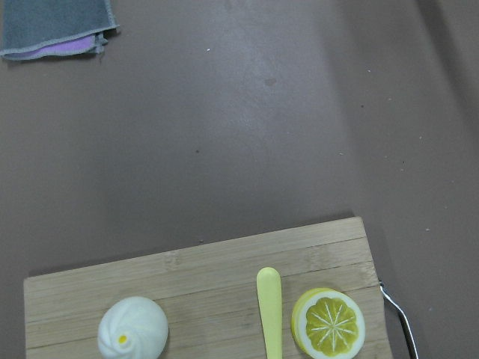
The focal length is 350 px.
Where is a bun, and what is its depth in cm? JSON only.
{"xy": [132, 330], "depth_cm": 28.1}
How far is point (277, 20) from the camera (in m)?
0.404
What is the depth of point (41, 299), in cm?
32.5
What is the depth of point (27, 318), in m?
0.321
